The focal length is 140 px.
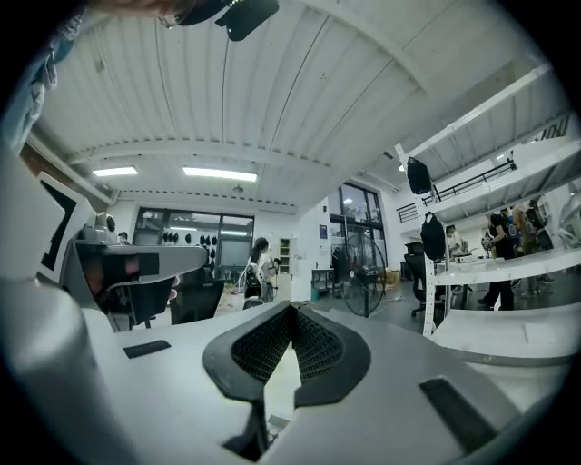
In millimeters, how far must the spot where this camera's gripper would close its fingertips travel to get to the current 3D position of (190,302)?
1025

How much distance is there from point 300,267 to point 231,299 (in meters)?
1.833

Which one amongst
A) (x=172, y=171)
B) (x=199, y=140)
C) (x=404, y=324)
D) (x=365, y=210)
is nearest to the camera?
(x=404, y=324)

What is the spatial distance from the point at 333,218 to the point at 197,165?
14.393 ft

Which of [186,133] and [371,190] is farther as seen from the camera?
[371,190]

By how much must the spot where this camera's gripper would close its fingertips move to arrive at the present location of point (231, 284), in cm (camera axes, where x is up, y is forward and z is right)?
(-127.5, 321.1, -156.1)

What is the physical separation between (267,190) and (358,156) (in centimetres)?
207.7

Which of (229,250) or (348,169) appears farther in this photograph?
(229,250)

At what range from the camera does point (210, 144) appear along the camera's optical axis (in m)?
1.645

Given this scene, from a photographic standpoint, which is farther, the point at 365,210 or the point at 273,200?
the point at 365,210

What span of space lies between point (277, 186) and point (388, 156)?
4632 millimetres

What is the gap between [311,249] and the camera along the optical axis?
3978mm

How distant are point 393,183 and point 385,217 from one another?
1.908 meters

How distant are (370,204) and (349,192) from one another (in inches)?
53.95

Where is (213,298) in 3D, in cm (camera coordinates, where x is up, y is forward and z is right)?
(-52.4, 97.2, -63.5)

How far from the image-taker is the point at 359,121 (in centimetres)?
137.5

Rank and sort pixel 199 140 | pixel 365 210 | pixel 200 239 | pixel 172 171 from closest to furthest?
pixel 199 140 < pixel 172 171 < pixel 200 239 < pixel 365 210

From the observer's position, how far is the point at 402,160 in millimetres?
753

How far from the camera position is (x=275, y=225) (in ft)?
12.483

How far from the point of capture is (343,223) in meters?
5.058

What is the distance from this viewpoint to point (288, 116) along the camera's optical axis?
139.6 cm

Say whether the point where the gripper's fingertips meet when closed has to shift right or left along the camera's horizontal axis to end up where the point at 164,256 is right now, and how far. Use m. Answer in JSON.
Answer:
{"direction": "left", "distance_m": 0.113}

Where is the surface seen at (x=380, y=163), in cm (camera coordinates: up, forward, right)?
(289.4, 462.2, 362.1)

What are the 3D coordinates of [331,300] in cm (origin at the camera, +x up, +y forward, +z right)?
(-164.6, 315.4, 100.2)

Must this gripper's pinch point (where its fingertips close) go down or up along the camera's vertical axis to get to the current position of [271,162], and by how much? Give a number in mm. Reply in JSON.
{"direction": "up", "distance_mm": 1162}

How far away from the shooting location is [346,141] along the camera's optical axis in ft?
5.670

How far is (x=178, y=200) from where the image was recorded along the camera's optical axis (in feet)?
9.805
